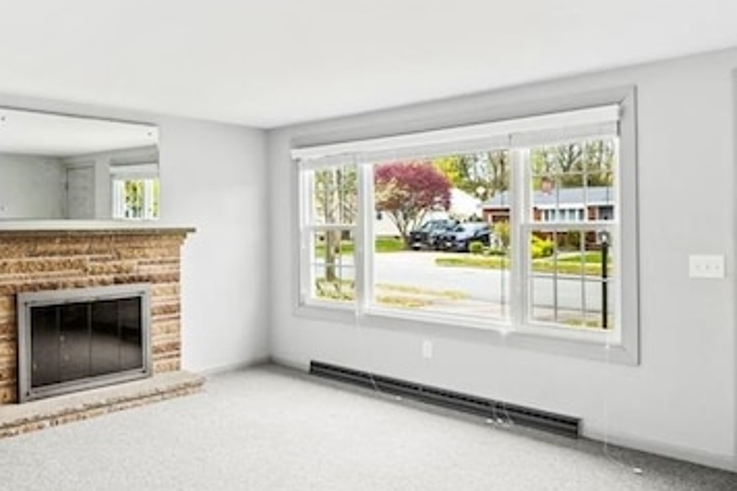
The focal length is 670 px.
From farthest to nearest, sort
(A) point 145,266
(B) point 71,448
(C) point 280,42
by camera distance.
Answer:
1. (A) point 145,266
2. (B) point 71,448
3. (C) point 280,42

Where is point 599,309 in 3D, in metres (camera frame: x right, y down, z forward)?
(1.45, 0.40, 4.20)

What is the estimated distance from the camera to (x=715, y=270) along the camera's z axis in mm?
3635

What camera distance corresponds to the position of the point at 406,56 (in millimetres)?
3644

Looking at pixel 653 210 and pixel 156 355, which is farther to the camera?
pixel 156 355

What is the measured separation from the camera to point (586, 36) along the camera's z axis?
10.8ft

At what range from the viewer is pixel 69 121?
16.1 feet

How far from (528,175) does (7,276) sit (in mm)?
3634

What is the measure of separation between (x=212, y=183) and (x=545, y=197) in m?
2.90

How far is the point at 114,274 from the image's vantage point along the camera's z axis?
520 cm

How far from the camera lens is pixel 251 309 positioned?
618 cm

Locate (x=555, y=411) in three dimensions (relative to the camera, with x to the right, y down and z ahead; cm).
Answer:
(120, 106, 430)

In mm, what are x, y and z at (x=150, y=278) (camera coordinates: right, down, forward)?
(-1752, 261, 5394)

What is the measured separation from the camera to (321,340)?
5828mm

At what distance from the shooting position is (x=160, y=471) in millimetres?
3666

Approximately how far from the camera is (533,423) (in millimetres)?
4359

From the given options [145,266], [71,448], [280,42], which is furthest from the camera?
[145,266]

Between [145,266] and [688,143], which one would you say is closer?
[688,143]

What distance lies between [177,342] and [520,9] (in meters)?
3.95

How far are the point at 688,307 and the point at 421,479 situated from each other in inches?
69.4

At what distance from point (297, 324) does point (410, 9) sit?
372 centimetres

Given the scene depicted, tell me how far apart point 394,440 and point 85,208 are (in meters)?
2.87
